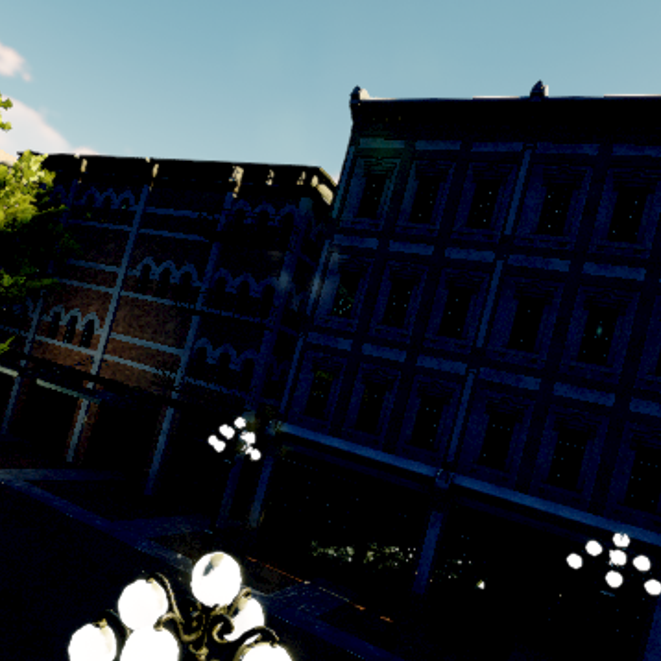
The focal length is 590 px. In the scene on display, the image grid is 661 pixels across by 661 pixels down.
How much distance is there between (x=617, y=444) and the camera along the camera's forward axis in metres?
13.8

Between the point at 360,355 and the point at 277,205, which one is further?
the point at 277,205

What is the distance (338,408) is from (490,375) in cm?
412

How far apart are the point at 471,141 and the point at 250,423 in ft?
34.0

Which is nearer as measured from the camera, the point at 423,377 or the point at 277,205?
the point at 423,377

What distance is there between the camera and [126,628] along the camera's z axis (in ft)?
9.63

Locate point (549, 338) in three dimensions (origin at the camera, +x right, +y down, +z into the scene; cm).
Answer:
(530, 25, 1505)

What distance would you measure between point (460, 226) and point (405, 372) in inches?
166

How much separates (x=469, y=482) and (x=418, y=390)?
8.90 feet

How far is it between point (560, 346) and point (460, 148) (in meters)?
6.08

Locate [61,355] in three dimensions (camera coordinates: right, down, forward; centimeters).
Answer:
(-1076, 101, 2268)

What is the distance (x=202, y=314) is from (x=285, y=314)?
2.80 m

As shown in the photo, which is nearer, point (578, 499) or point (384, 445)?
point (578, 499)

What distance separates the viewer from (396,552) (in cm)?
1522

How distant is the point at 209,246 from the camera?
2092 centimetres

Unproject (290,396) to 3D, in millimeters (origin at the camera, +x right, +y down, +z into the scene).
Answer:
(-1223, 1947, 17185)

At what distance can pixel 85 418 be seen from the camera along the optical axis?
21.4 m

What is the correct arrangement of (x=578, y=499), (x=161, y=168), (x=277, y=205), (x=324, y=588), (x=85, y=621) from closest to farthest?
(x=85, y=621) → (x=578, y=499) → (x=324, y=588) → (x=277, y=205) → (x=161, y=168)

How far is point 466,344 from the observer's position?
15705mm

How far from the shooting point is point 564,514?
13.7 meters

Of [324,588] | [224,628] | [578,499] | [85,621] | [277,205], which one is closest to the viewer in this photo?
[224,628]

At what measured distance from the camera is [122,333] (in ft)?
71.1

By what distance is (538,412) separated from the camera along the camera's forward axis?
14.6m
